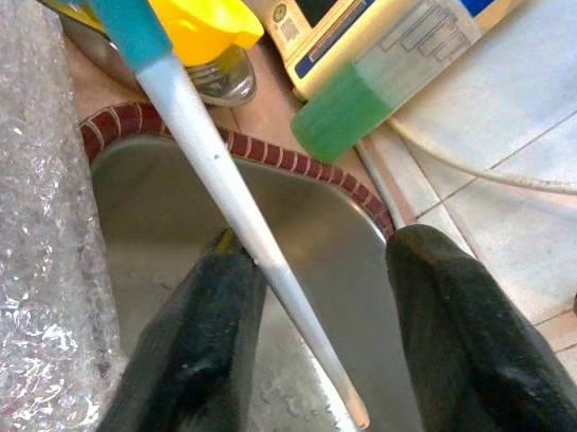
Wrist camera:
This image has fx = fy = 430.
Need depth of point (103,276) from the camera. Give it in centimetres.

15.4 centimetres

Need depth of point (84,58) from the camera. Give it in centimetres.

24.6 centimetres

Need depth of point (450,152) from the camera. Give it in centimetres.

48.9 centimetres

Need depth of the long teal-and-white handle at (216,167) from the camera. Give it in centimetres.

7.2 centimetres

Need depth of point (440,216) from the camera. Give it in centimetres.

48.8 centimetres

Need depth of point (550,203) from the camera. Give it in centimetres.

42.1 centimetres

